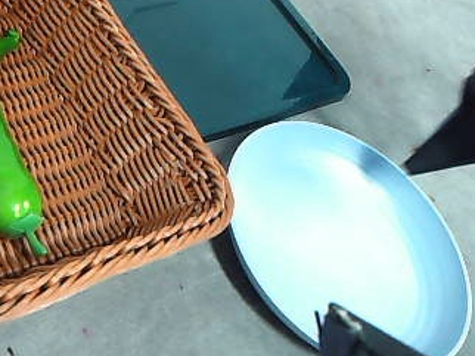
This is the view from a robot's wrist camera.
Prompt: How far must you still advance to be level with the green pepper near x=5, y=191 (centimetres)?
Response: About 21 cm.

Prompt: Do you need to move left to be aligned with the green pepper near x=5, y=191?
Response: Yep.

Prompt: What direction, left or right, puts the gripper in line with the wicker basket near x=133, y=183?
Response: Left.

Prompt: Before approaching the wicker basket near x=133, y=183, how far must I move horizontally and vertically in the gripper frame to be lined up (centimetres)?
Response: Left by 1 cm and down by 7 cm.

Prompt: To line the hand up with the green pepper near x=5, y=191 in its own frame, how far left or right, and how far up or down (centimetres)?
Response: Left by 8 cm and down by 5 cm.

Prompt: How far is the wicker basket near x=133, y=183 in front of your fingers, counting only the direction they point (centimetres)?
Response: About 27 cm.

